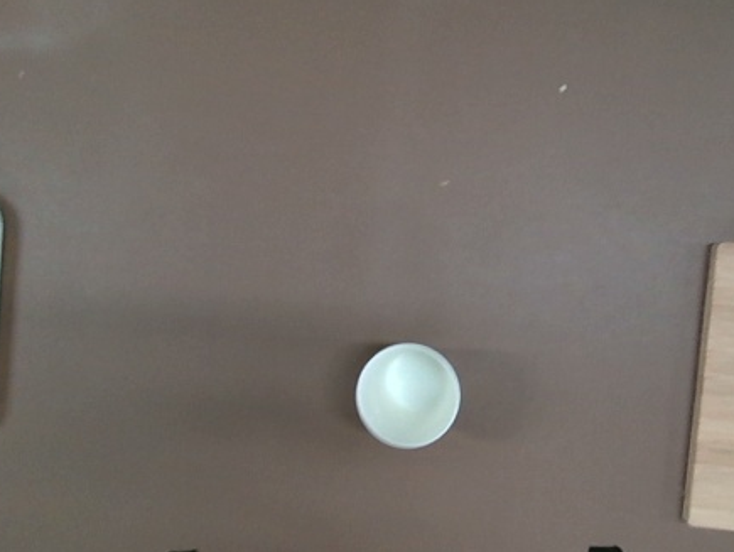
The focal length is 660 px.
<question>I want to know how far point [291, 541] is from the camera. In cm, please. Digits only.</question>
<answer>56.9</answer>
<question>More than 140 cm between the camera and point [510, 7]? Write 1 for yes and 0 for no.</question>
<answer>0</answer>
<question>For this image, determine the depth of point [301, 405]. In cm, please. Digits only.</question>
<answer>57.3</answer>
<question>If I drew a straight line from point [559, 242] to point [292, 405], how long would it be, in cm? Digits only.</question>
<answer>27.0</answer>
